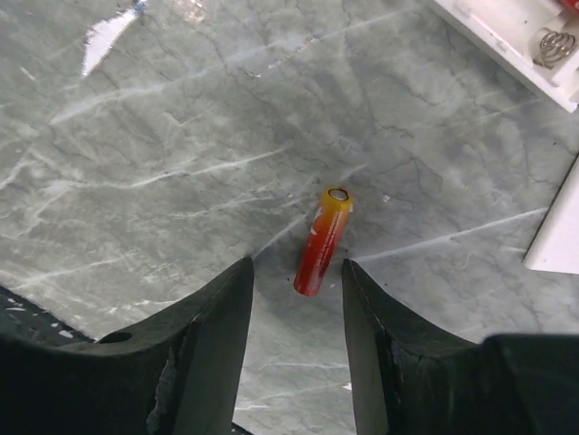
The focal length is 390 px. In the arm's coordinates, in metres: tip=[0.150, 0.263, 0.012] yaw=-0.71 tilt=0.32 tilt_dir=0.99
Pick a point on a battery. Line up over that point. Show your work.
Battery: pixel (335, 203)
Going straight down, the gripper lands at: (295, 268)
Offset right in the picture: about 0.014 m
Offset up in the picture: about 0.032 m
Picture right, in the arm's axes = (cos(yaw), sin(yaw)) = (cos(-0.71), sin(-0.71)) = (0.758, -0.652)
Picture up, in the arm's axes = (-sin(yaw), cos(yaw)) = (0.652, 0.758)
Move = offset right * picture right + offset up * picture up = 0.014 * (0.758, -0.652) + 0.032 * (0.652, 0.758) = (0.031, 0.015) m
Goal = tip + move = (0.150, 0.263) + (0.031, 0.015) = (0.181, 0.278) m
Length of the move = sqrt(0.031^2 + 0.015^2) = 0.034 m
Lined up before the move (within 0.02 m)? 0.034 >= 0.02, so no
